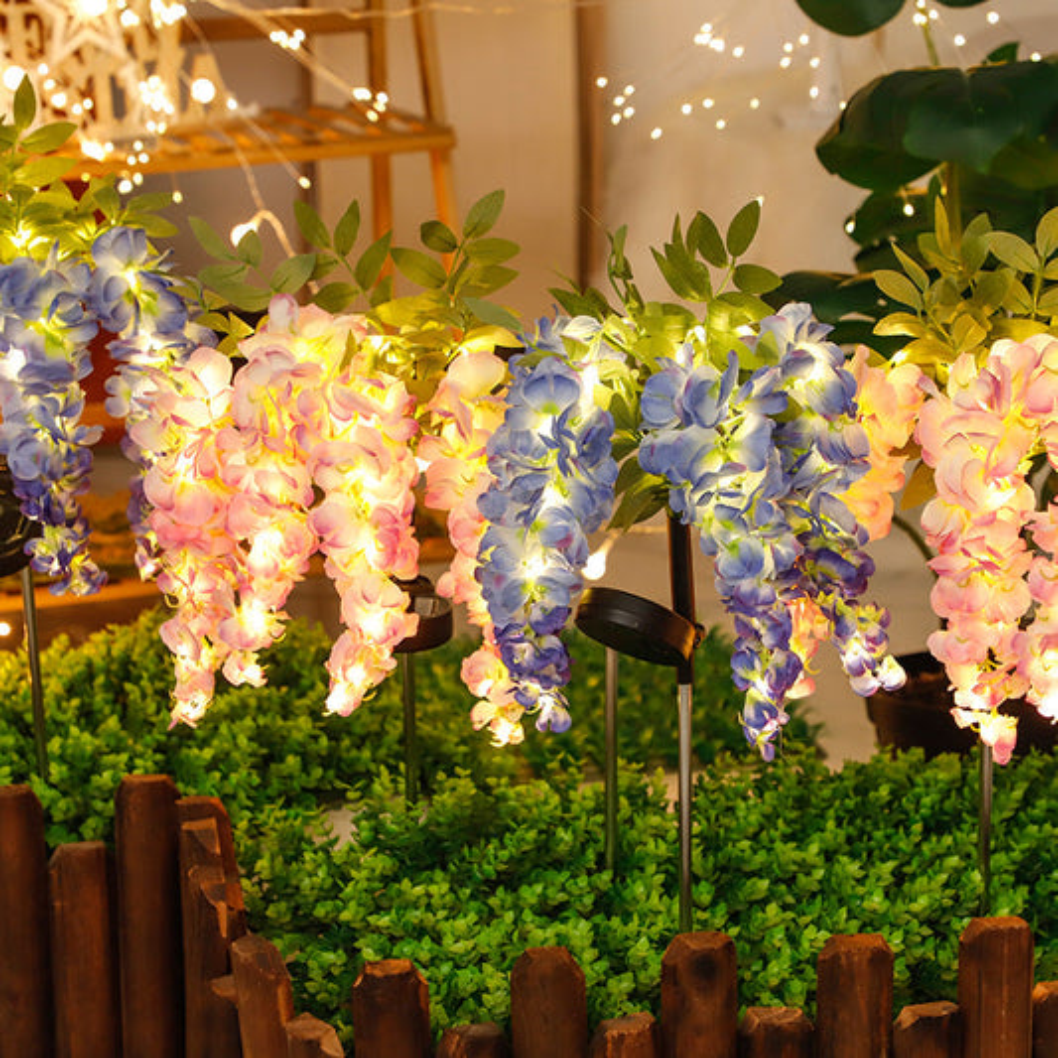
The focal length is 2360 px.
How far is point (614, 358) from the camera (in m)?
1.46
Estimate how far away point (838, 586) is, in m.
1.43
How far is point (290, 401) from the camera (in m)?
1.50
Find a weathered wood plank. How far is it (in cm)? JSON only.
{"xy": [626, 1039], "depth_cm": 146.9}
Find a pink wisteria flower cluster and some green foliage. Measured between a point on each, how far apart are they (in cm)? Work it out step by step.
Pink wisteria flower cluster: pixel (282, 499), depth ≈ 149.5 cm
Green foliage: pixel (374, 286), depth ≈ 159.9 cm
Gap across the image ≈ 15.4 cm
Depth gap = 159.9 - 149.5 = 10.4 cm
Total distance = √(gap across the image² + depth gap²) = √(15.4² + 10.4²) = 18.6 cm
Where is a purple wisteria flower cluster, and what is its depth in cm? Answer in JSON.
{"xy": [775, 503], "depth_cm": 139.9}
